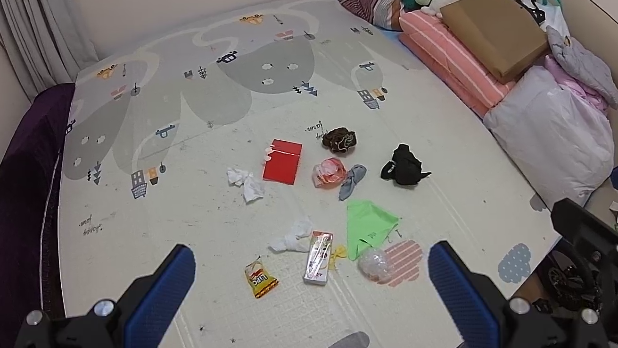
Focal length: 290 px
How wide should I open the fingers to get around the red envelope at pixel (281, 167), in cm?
~8.0cm
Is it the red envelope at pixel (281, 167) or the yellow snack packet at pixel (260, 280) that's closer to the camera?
the yellow snack packet
